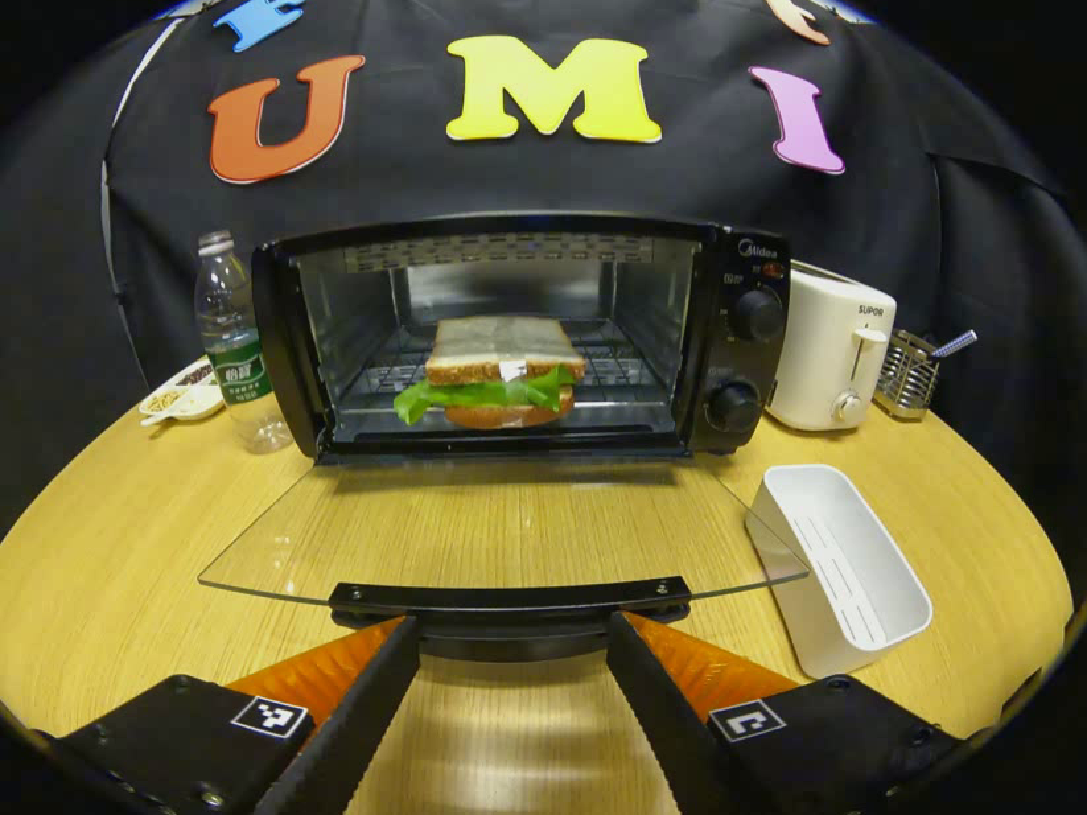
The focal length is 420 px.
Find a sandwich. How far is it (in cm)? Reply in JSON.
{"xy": [507, 367], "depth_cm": 24.6}
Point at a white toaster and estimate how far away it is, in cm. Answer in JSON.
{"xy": [841, 311], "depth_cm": 24.2}
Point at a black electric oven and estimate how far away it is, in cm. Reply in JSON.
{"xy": [661, 291], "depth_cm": 26.6}
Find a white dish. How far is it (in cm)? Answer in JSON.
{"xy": [202, 403], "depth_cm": 38.8}
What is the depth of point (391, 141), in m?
0.466
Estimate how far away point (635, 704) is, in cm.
10.2
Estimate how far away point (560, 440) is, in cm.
27.0
